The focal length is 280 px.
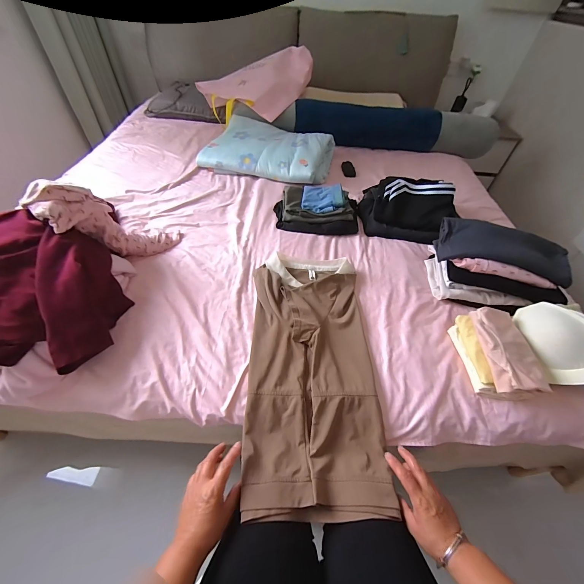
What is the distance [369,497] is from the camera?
1.525 feet

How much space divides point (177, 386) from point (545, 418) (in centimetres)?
78.1

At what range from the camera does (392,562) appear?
0.451 meters

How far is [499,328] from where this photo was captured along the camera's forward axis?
24.52 inches

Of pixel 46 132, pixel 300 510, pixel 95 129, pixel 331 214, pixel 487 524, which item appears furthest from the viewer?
pixel 95 129

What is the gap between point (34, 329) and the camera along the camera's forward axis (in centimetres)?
55.3

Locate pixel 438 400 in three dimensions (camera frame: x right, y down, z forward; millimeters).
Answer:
(311, 229, 583)

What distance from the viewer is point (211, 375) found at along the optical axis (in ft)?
1.961

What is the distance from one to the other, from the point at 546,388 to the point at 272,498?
0.562 meters

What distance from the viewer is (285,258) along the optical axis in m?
0.811

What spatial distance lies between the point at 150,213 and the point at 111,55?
1562 mm

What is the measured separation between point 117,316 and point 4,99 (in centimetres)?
155.9

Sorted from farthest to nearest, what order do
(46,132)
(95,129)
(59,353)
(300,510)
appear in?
1. (95,129)
2. (46,132)
3. (59,353)
4. (300,510)

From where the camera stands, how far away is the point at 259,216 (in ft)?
3.121

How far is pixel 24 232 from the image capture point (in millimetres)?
611

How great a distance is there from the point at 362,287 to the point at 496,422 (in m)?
0.423

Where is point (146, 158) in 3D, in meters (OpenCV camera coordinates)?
(-0.652, -0.598, 1.233)

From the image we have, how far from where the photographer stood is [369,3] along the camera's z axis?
198.1 cm

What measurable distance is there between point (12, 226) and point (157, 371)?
0.465 m

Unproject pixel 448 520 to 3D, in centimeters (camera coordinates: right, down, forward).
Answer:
(24.2, 35.5, 42.8)

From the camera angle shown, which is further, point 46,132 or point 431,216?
point 46,132

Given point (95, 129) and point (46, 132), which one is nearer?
point (46, 132)

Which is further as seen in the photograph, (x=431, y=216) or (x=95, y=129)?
(x=95, y=129)
